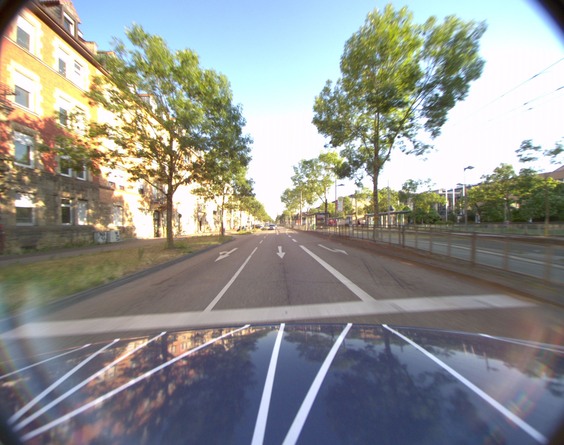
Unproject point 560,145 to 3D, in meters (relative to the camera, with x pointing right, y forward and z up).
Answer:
(16.52, 11.78, 4.71)

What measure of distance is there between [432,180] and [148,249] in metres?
28.6

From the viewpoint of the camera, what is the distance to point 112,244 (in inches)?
668

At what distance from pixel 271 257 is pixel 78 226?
51.8ft

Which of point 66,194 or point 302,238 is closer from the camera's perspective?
point 66,194

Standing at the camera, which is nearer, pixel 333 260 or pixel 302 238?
pixel 333 260

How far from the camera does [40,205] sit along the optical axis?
12.4m

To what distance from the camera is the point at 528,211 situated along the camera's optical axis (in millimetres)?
29570

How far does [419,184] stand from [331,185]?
10475mm

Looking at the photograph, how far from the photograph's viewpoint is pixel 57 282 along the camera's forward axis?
5468mm

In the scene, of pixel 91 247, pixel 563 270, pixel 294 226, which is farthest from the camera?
pixel 294 226

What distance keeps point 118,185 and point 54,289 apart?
1797cm

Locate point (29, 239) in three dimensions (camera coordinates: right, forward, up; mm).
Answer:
(-15094, 11767, -895)

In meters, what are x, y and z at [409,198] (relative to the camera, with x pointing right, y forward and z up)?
(14.92, 23.34, 3.13)

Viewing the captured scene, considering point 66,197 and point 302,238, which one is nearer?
point 66,197

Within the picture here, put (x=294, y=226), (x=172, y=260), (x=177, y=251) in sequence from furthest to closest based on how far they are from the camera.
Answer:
(x=294, y=226)
(x=177, y=251)
(x=172, y=260)

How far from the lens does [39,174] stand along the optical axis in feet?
40.6

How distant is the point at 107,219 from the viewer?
1736 cm

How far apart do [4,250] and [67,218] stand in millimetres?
6504

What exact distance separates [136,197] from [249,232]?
16643 millimetres

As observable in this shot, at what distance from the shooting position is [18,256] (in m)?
10.9

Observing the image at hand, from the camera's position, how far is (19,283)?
5225 mm

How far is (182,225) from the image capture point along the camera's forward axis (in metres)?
31.5
